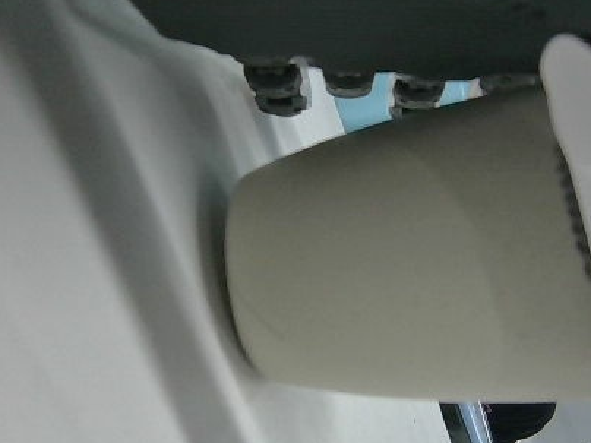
Estimate, in the real 3D scene, the distance from the spot at pixel (183, 391) to the spot at pixel (448, 239). [millimeters] Use a full sentence.
=> The direct distance between the spot at pixel (183, 391) and the spot at pixel (448, 239) works out to 56 millimeters.
Estimate, in the real 3D scene, the distance from the spot at pixel (233, 84) to the spot at pixel (465, 174). [millimeters] Use a full sentence.
=> The direct distance between the spot at pixel (233, 84) and the spot at pixel (465, 174) works out to 127 millimeters.
Estimate, in the real 3D scene, the distance from the spot at pixel (528, 57) to the spot at pixel (217, 307). [millimeters] Use a full sentence.
=> The direct distance between the spot at pixel (528, 57) and the spot at pixel (217, 307) works out to 88 millimeters.
From the camera, how far is the spot at pixel (217, 307)? [millimeters] Use a full sentence.
=> In camera coordinates, the spot at pixel (217, 307) has a depth of 153 millimeters.
Depth to the spot at pixel (445, 237), please. [millimeters] Use a full sentence.
=> The distance between the lens and the spot at pixel (445, 237) is 111 millimeters.
